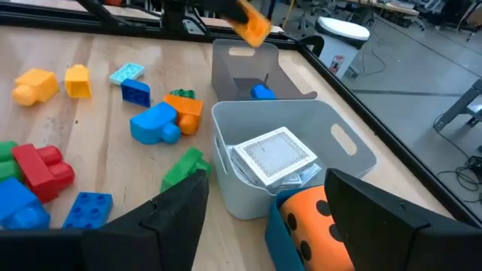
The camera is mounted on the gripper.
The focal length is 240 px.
Would a rightward swipe starting at the blue brick seen at [87, 217], as seen by the camera, head toward the green rectangular plastic brick seen at [10, 170]?
No.

To get the blue brick seen at [87, 217] sharp after focusing on the orange brick seen at [188, 106], would the focus have to move closer in?
Yes.

Suppose the green rectangular plastic brick seen at [10, 170] got nudged directly away from the blue brick seen at [87, 217]. Would it move to the left or right in the image?
Left.

With fake shallow focus locked on the nearest part of the scene, which of the orange brick seen at [188, 106] or the blue brick seen at [87, 217] would look crisper?
The blue brick.

Would a sideways shift to the camera's right take the gripper away from or toward the orange brick seen at [188, 106]?
Away from.

